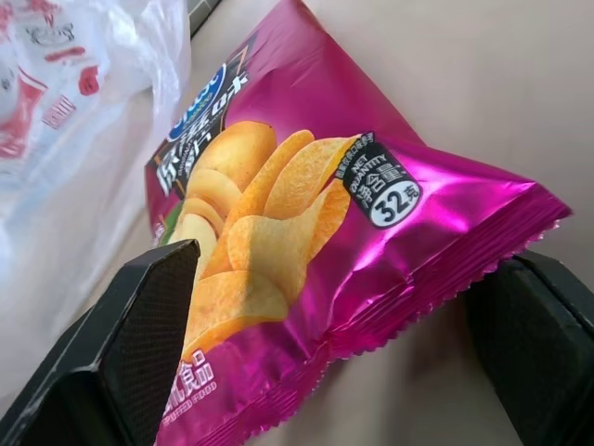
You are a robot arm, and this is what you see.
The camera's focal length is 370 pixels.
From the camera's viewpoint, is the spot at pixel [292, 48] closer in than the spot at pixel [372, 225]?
No

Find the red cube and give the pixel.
Red cube not found

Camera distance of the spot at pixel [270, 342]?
About 0.092 m

